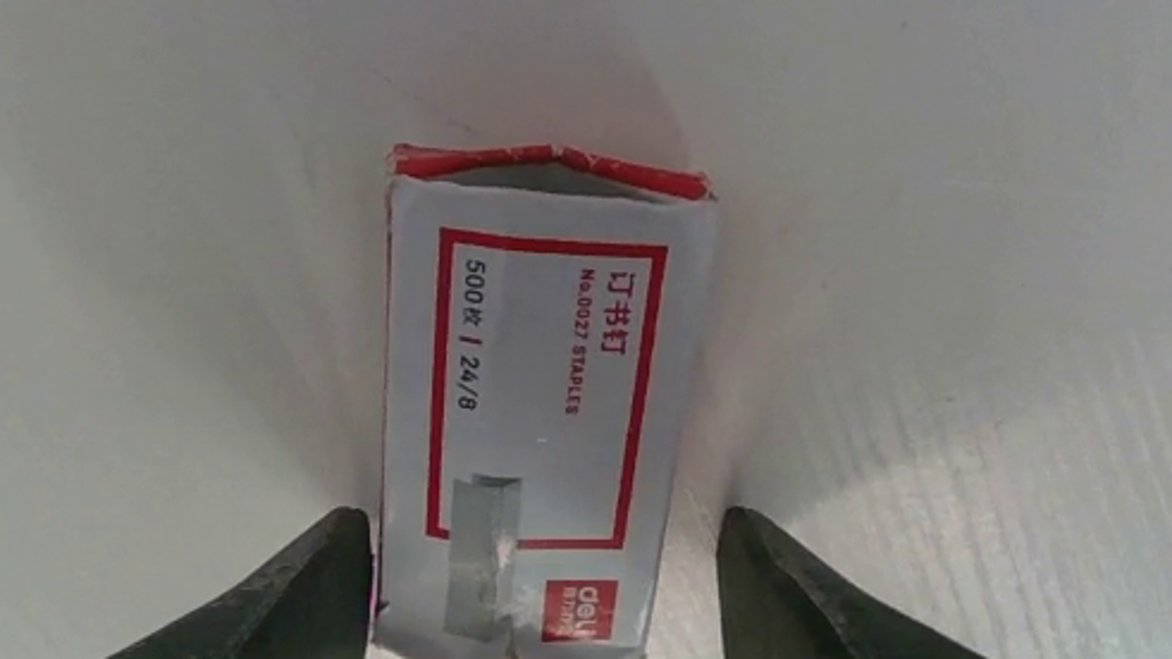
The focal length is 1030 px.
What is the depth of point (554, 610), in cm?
14.1
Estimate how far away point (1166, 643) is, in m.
0.155
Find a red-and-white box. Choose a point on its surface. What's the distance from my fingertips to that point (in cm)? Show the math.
Where the fingertips would meet: at (542, 527), depth ≈ 14.9 cm
Red-and-white box: at (552, 352), depth ≈ 12.4 cm
Ahead = object depth - fingertip depth = 12.4 - 14.9 = -2.5 cm
Right of the fingertips ≈ 0.1 cm
Down from the fingertips ≈ -2.4 cm
Total distance = √(ahead² + right² + down²) = √((-2.5)² + 0.1² + (-2.4)²) = 3.5 cm
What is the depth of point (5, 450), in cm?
15.3
